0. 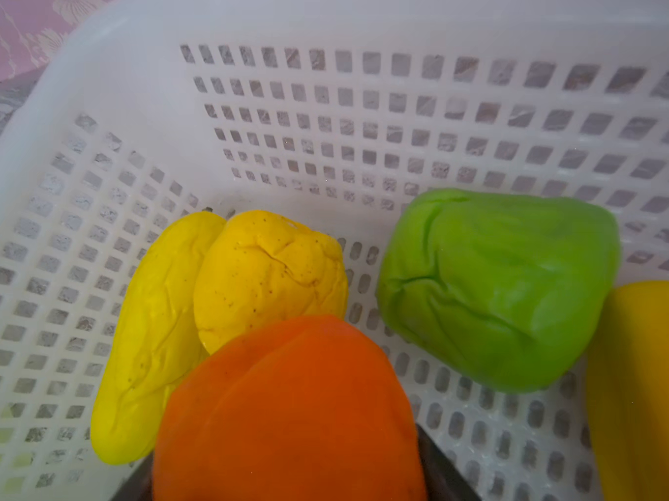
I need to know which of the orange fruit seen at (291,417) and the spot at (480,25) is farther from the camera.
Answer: The spot at (480,25)
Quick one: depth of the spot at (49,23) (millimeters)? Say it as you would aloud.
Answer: Two hundred ninety-six millimetres
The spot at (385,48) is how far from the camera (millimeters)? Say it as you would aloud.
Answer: One hundred sixteen millimetres
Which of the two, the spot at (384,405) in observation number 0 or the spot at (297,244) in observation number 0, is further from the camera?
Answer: The spot at (297,244) in observation number 0
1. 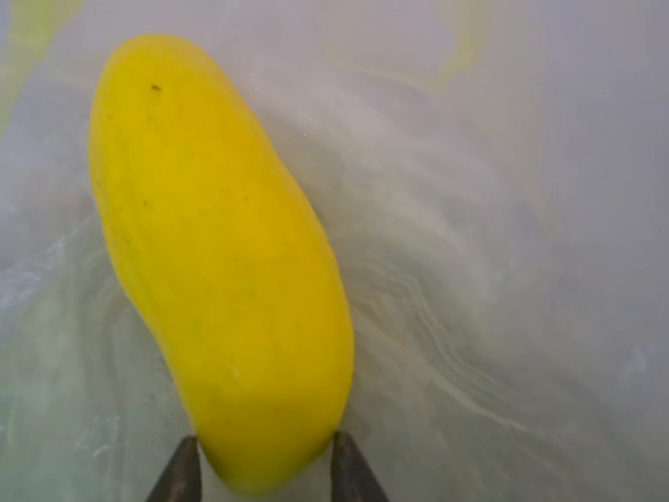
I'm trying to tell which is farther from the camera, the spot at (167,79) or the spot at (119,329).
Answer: The spot at (119,329)
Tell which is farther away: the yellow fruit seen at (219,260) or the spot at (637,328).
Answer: The spot at (637,328)
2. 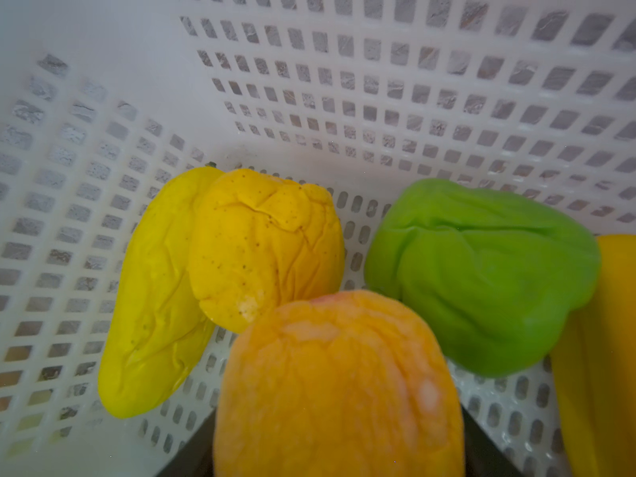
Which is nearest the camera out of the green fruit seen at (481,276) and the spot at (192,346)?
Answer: The green fruit seen at (481,276)
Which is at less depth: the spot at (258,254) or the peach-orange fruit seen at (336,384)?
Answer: The peach-orange fruit seen at (336,384)
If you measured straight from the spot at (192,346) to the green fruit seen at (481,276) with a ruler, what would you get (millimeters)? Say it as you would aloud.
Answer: One hundred thirty-four millimetres
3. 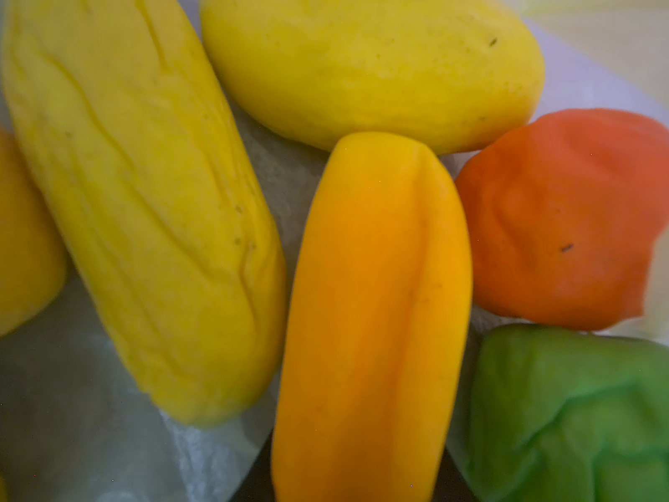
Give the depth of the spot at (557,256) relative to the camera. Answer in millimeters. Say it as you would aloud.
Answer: Sixty-eight millimetres
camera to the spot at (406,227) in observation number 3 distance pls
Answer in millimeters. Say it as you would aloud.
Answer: Sixty-four millimetres
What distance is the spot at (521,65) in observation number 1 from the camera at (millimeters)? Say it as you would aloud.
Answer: One hundred fifty-two millimetres
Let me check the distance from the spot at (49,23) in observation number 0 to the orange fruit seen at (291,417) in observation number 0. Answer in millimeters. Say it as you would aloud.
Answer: Four hundred thirty-two millimetres
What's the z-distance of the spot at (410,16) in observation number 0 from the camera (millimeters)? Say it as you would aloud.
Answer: One hundred seven millimetres
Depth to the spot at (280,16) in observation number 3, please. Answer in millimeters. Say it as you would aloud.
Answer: Seventy-five millimetres
